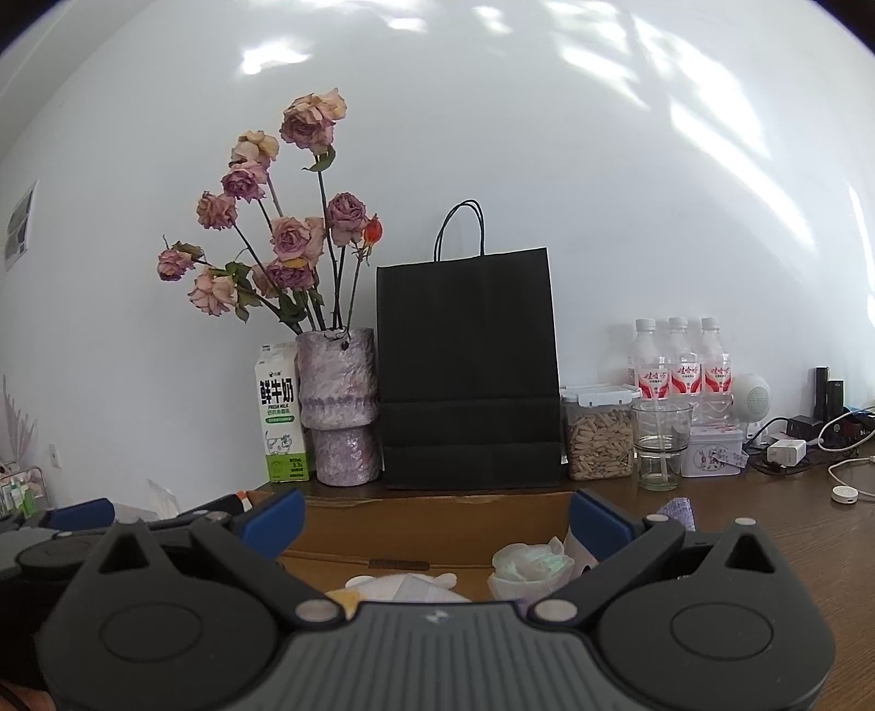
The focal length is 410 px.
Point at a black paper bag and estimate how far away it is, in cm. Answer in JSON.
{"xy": [469, 373], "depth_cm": 56.0}
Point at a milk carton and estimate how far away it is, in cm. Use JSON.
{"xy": [274, 368], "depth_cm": 63.2}
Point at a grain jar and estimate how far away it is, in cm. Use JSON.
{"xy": [596, 413], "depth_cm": 52.9}
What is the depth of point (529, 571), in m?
0.239
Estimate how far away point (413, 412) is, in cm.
57.7
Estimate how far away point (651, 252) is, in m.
0.586
